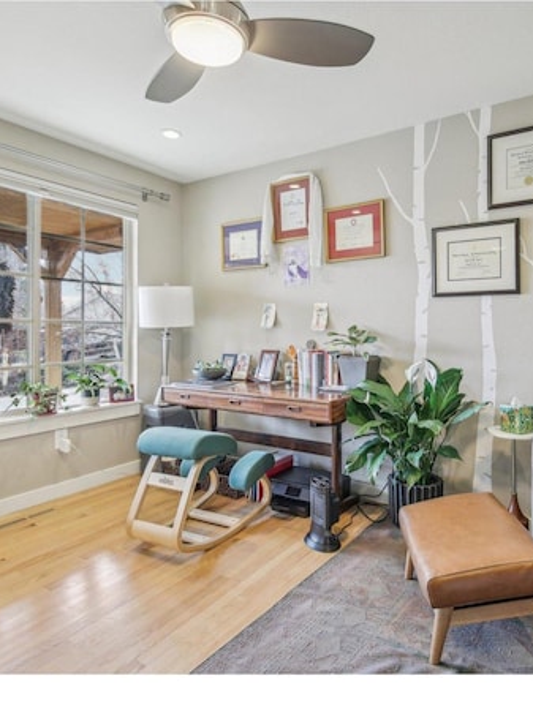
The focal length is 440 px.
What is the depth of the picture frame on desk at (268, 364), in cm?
329.3
